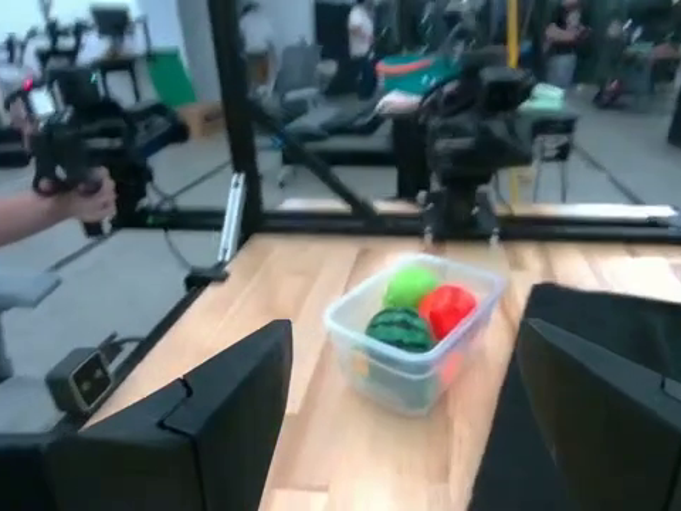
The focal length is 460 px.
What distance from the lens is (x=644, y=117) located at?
5.015 metres

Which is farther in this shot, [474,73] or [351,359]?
[474,73]

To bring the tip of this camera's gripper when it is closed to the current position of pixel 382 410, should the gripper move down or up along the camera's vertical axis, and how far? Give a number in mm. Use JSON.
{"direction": "down", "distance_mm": 124}

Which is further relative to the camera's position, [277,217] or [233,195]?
[277,217]

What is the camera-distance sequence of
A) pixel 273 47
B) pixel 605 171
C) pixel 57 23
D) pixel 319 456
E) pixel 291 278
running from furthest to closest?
pixel 273 47, pixel 57 23, pixel 605 171, pixel 291 278, pixel 319 456

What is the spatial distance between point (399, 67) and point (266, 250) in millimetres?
624

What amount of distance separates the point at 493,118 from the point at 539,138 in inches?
2.48

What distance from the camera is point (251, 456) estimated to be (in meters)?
0.080

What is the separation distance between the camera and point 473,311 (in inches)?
16.35

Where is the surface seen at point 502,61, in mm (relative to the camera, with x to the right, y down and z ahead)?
(212, -252, 588)

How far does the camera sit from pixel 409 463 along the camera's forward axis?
368 mm

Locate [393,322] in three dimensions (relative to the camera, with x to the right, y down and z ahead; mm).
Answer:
(47, 59, 402)

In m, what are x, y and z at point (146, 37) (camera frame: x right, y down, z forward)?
(-1.672, -1.890, 4.118)

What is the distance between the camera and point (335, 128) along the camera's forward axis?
3.974 feet

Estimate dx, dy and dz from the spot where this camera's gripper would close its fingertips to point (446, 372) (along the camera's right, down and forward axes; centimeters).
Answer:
(7.8, 8.6, 30.2)

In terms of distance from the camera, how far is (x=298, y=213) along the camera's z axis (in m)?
0.853

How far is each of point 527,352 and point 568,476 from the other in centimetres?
2.6

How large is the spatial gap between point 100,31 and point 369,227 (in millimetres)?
4080

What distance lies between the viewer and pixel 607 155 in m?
3.880

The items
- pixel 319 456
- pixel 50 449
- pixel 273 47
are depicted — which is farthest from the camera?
pixel 273 47

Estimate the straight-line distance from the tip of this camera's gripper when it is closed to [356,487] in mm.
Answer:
292

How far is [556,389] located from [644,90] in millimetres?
5826

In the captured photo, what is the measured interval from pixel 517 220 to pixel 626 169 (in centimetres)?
344.6

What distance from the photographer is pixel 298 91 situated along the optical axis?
3799mm

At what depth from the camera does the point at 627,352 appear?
465 mm

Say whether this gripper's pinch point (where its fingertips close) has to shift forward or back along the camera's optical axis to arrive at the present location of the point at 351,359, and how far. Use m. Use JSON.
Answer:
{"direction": "forward", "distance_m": 0.317}

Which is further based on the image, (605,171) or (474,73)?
(605,171)
